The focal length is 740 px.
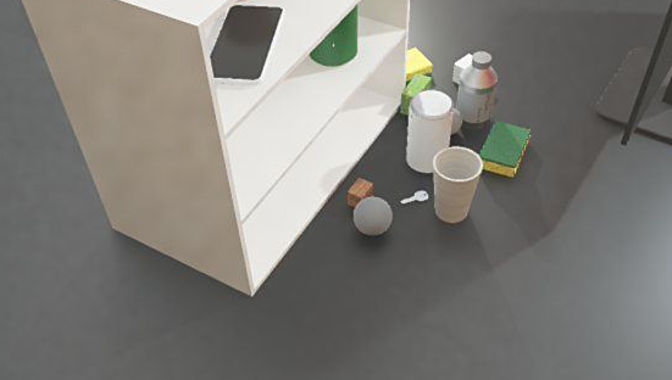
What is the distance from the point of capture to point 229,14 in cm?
96.9

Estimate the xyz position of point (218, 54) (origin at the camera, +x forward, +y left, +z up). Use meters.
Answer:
(0.910, 0.145, 0.168)

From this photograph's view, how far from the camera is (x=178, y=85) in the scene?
2.591ft

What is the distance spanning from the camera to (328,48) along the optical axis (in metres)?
1.107

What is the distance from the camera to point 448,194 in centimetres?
107.0

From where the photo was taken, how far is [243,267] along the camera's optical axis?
0.992 m

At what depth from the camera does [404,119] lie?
4.213 feet

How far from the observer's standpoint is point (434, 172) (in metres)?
1.064

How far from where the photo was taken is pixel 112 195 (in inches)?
41.53

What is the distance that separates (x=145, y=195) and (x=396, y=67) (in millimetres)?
496

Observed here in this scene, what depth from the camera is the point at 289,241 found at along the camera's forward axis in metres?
1.095

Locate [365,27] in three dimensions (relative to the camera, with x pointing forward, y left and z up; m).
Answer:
(1.207, -0.047, 0.263)

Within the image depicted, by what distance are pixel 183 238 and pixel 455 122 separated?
1.603ft

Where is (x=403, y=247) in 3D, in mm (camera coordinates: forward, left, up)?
(1091, -99, -86)
